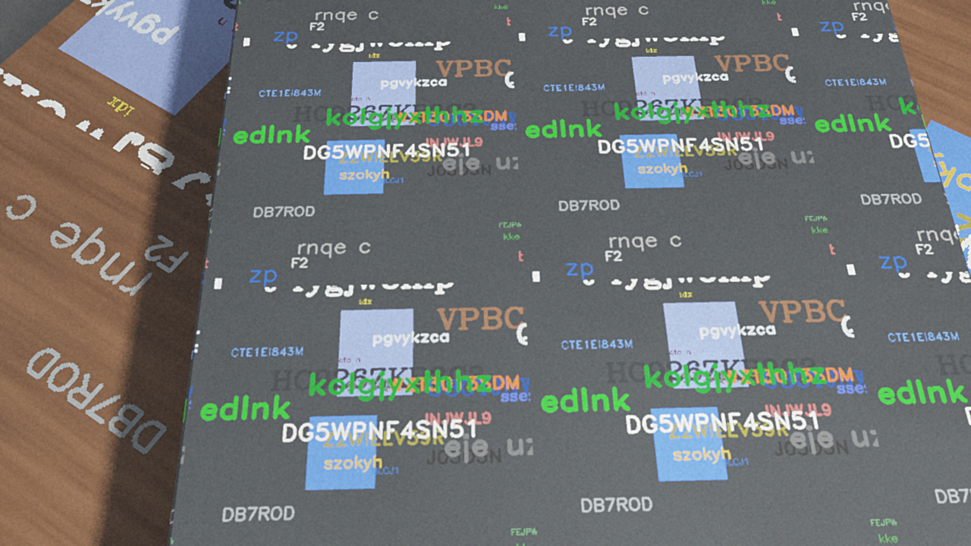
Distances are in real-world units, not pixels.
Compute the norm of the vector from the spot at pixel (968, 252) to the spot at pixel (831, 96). About 3 in
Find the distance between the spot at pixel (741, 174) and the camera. About 9 in
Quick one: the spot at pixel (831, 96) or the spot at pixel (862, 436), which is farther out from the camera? The spot at pixel (831, 96)
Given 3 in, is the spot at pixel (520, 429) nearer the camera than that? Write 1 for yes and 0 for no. 0
